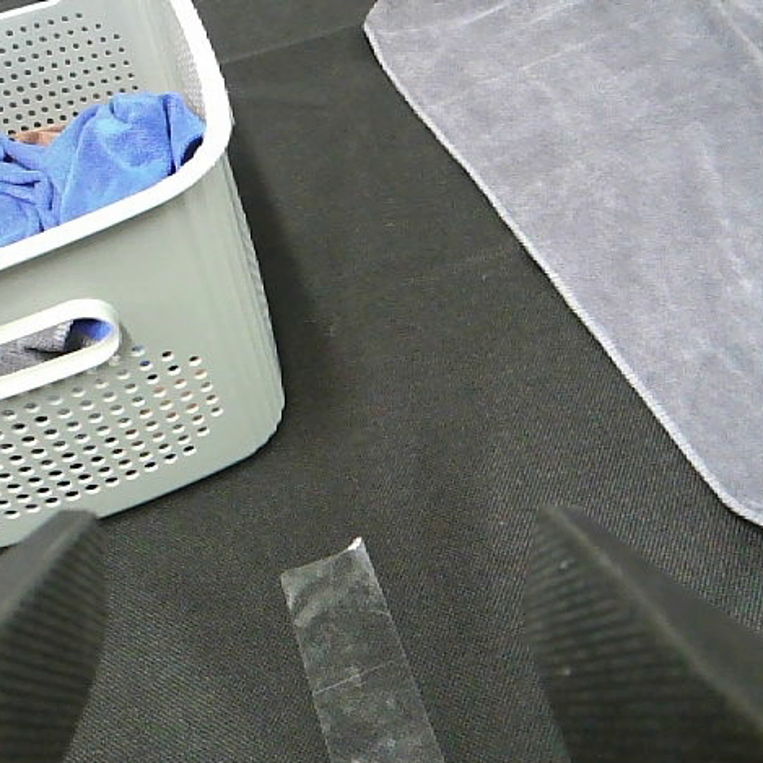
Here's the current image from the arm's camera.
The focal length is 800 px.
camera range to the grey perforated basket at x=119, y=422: 15 in
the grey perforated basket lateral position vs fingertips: 3 in to the left
